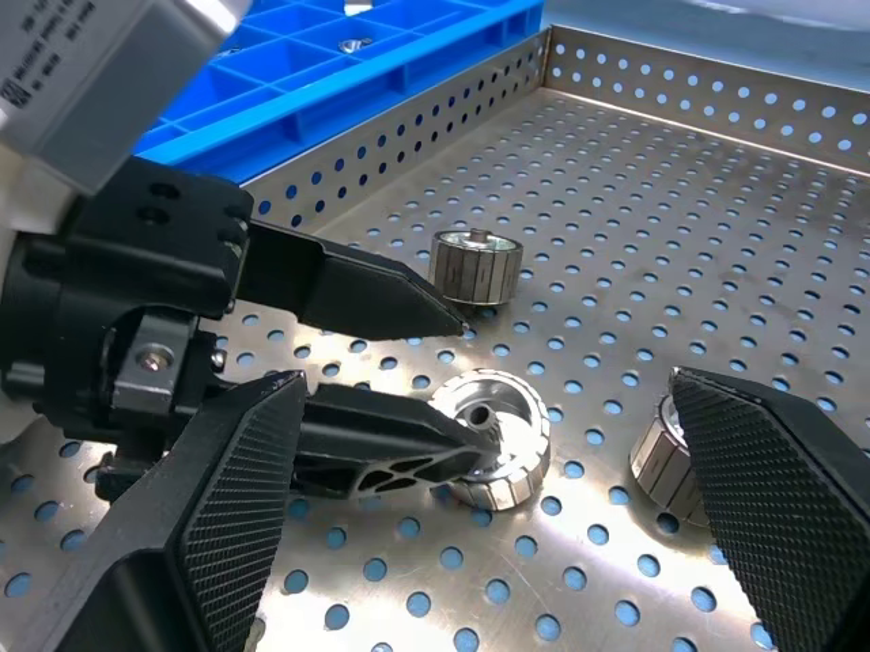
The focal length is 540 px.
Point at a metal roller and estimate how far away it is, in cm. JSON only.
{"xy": [476, 264], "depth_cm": 22.6}
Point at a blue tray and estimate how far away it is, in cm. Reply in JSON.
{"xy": [288, 53], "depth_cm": 35.8}
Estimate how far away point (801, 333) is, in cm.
23.9
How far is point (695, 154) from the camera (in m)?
0.356
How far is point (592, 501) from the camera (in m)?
0.181
